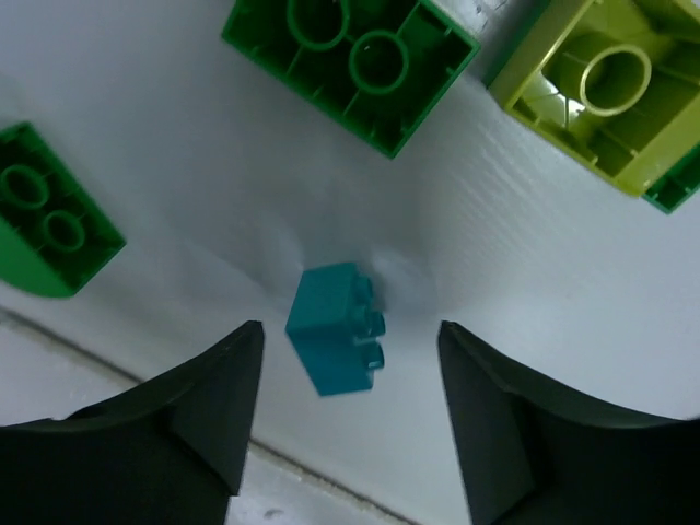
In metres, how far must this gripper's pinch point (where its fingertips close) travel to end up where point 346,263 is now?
0.023

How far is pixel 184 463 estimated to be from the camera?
8.0 centimetres

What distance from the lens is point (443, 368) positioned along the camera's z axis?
0.464 feet

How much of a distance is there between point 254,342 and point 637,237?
125 mm

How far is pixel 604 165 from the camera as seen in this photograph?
0.095 m

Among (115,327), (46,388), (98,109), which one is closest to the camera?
(98,109)

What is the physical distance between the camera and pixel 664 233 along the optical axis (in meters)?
0.133

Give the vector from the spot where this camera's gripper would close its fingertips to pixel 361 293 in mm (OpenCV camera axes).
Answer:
(4, -13, -7)

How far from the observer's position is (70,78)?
0.122 meters

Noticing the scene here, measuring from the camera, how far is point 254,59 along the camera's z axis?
0.308 feet

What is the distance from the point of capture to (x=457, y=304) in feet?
0.511

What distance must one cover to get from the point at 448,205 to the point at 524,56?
2.03 inches

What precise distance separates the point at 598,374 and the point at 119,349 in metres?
0.199

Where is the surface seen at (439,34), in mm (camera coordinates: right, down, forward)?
(18, -51, 93)

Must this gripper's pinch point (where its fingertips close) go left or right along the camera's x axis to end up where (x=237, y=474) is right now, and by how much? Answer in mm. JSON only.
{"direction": "left", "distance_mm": 30}

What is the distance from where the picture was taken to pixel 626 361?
6.49 inches

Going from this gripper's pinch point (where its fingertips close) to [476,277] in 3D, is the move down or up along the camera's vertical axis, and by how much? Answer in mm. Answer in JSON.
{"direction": "up", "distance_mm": 18}

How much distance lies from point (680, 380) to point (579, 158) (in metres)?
0.130

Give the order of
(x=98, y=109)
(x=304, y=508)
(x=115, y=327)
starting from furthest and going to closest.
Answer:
1. (x=304, y=508)
2. (x=115, y=327)
3. (x=98, y=109)

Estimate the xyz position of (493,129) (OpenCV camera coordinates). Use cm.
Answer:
(3.8, -3.9, 12.0)

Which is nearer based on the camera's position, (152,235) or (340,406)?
(152,235)

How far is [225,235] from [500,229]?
0.300 ft

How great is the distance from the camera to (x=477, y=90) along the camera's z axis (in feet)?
0.376

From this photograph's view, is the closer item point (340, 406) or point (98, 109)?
point (98, 109)

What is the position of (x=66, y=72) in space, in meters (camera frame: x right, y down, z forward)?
(-0.083, -0.056, 0.121)
